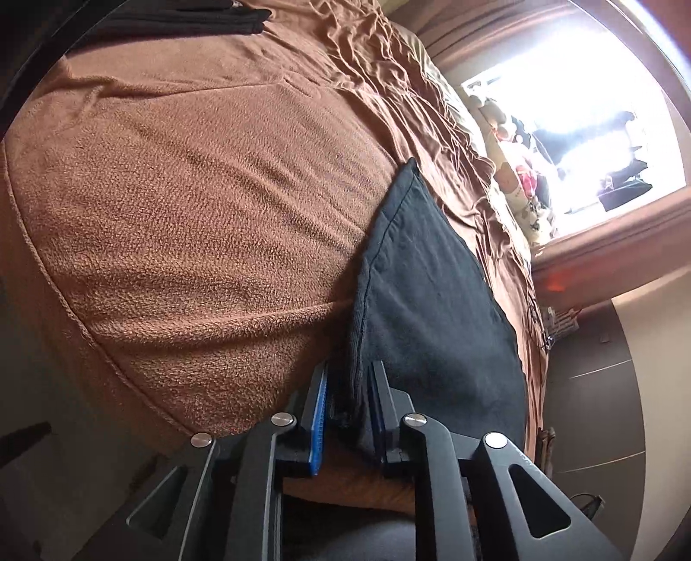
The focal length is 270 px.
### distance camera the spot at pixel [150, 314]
8.1 centimeters

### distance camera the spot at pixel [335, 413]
11.3 centimeters

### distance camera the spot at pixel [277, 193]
15.0 centimeters

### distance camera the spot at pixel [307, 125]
20.0 centimeters

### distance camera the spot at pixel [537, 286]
159.4 centimeters

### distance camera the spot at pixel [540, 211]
144.0 centimeters

